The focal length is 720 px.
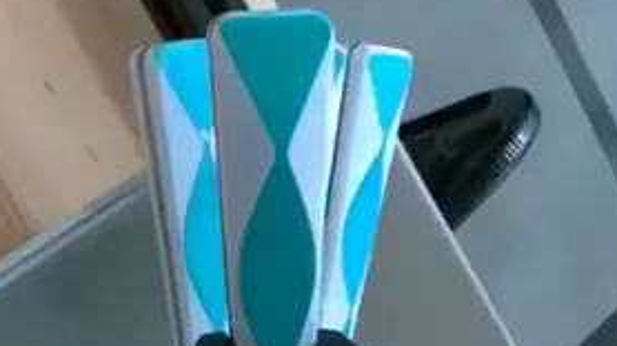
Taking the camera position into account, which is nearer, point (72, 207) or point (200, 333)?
point (200, 333)

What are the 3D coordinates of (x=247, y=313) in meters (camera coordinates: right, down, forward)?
(-0.009, 0.019, 0.097)

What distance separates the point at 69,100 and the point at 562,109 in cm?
162.7

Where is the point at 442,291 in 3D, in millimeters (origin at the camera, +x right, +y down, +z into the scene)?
(29, 27, 165)

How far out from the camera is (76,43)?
0.691 feet

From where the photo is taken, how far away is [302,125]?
0.10 meters

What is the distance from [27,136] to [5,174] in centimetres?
1.3

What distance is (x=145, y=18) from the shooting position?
224mm

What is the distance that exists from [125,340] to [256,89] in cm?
12.1

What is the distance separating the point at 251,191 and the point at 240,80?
16 millimetres

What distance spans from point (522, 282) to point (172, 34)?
1430mm

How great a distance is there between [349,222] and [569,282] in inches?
63.69

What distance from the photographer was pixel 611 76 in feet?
5.96

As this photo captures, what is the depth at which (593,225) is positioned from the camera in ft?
5.54

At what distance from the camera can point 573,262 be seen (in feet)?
5.36

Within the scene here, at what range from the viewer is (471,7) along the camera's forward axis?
5.295 feet

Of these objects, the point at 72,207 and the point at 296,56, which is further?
the point at 72,207

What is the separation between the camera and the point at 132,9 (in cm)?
22.2

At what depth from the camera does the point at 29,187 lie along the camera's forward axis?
0.638 feet

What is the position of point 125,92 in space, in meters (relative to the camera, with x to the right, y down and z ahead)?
(-0.056, -0.025, 0.216)
